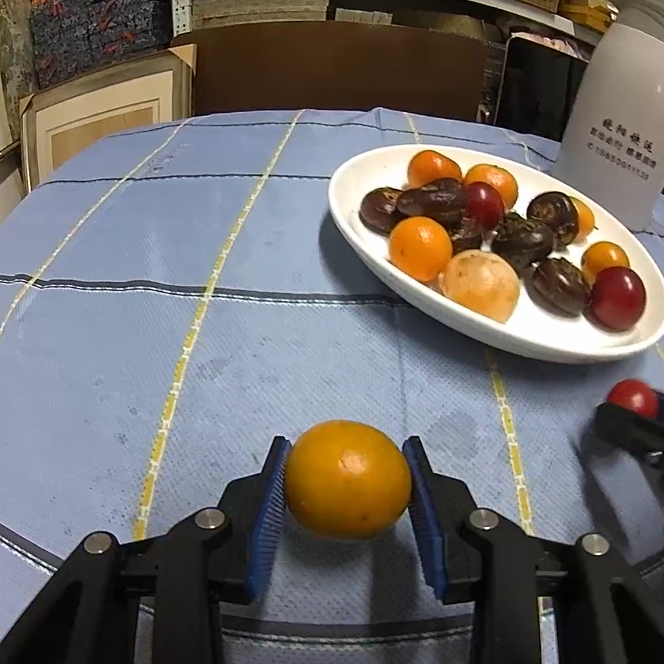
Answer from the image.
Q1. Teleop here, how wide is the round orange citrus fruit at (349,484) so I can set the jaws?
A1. 3.5 centimetres.

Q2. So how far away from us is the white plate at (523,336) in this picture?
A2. 15.0 centimetres.

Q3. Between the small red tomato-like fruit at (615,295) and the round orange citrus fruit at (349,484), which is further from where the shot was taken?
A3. The small red tomato-like fruit.

